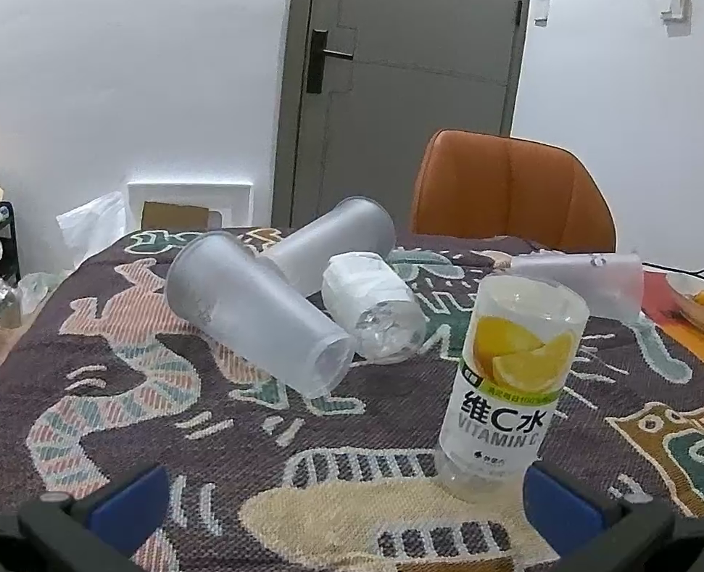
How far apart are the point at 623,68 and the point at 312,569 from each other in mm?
1552

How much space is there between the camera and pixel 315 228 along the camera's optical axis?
535 millimetres

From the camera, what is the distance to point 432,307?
55.9 centimetres

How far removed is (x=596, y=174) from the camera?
148.4 centimetres

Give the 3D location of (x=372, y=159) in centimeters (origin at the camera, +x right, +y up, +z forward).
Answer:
(7.4, 46.4, 194.5)

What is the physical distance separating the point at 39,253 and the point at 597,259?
192.6 centimetres

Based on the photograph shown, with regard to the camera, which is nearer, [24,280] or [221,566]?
[221,566]

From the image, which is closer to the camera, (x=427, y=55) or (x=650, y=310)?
(x=650, y=310)

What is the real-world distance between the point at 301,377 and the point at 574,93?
1580 millimetres

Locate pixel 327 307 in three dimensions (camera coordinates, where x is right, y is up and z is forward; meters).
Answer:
(-0.022, -0.019, 0.485)

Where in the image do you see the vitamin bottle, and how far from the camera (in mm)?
(513, 381), 263 mm

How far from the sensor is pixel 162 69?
1.679 metres

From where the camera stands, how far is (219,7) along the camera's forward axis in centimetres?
163.9

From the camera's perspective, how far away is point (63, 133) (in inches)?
66.16

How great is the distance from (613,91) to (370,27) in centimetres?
86.0

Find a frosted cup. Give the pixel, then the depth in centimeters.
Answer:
(256, 325), 38.9 centimeters

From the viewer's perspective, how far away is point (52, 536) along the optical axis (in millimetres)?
71

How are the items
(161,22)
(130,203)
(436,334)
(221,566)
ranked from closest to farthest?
(221,566) < (436,334) < (161,22) < (130,203)

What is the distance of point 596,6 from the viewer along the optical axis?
1.405 meters
